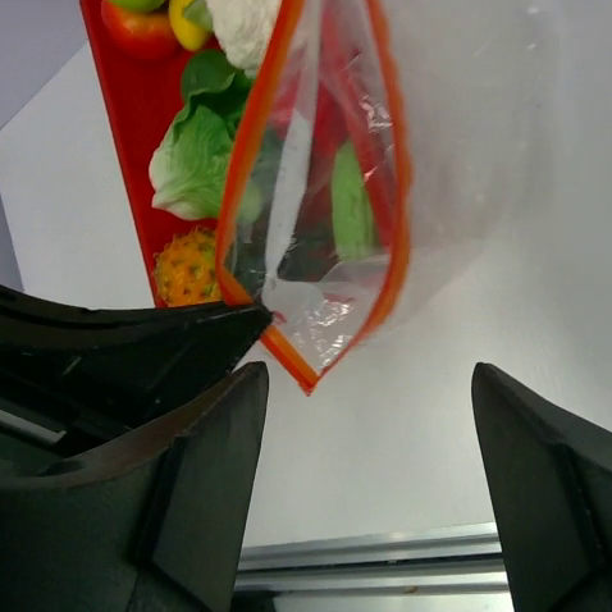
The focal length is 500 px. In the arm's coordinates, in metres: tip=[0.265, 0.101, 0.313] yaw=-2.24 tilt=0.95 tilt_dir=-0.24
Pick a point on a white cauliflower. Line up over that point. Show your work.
White cauliflower: at (242, 19)
Going straight down, the gripper lands at: (557, 319)
Offset right in the image ≈ -0.243 m
Offset up in the image ≈ 0.263 m
Image right, in the arm's axes = (cos(yaw), sin(yaw)) = (cos(-2.24), sin(-2.24)) = (-0.620, -0.784)
Image up, in the arm's axes = (-sin(yaw), cos(yaw)) = (0.784, -0.620)
Move = offset right × image right + offset up × image up = -0.243 × (-0.620, -0.784) + 0.263 × (0.784, -0.620) = (0.357, 0.027) m
Goal = tip + move = (0.265, 0.101) + (0.357, 0.027) = (0.622, 0.128) m
Length of the move = √(0.357² + 0.027²) = 0.358 m
Lined up before moving (within 0.02 m)? 0.358 ≥ 0.02, so no
